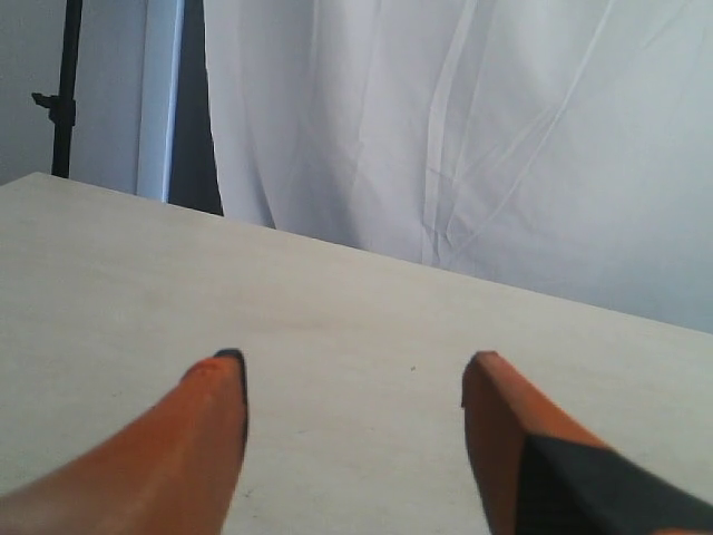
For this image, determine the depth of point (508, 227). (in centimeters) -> Estimated at 75.9cm.
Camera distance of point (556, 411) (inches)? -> 3.6in.
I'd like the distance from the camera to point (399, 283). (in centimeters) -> I'd say 60.4cm.
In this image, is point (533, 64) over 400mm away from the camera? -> yes
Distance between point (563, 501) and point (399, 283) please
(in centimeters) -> Around 53.3cm, point to point.
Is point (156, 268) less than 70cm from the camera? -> yes
